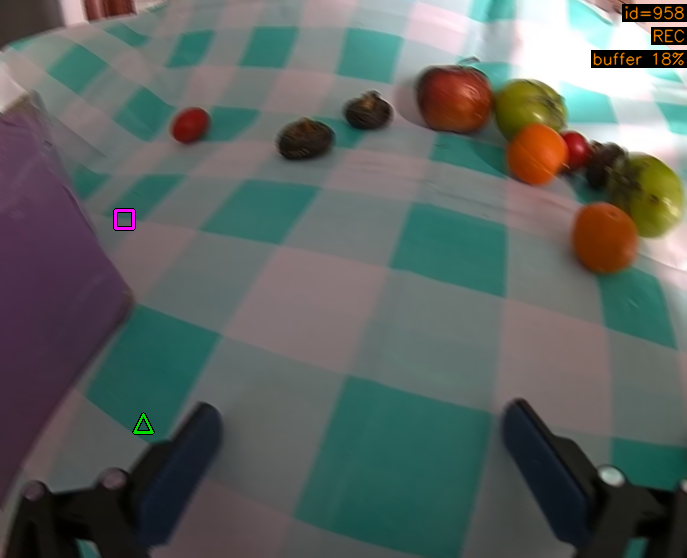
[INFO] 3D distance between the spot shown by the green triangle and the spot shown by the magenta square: 15.2 cm
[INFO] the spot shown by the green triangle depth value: 10.5 cm
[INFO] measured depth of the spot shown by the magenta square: 19.7 cm
